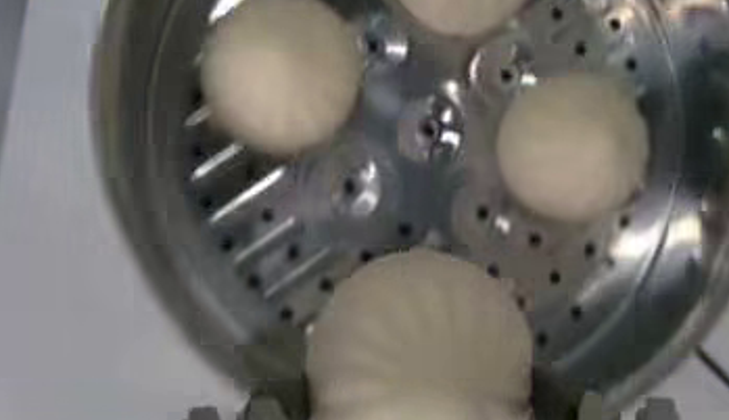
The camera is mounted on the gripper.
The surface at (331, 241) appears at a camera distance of 35.7 cm.
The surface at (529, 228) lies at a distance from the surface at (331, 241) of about 10.6 cm.
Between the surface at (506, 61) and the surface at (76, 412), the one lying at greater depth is the surface at (76, 412).
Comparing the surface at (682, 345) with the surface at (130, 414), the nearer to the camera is the surface at (682, 345).
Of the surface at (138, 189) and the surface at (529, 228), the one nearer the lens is the surface at (138, 189).
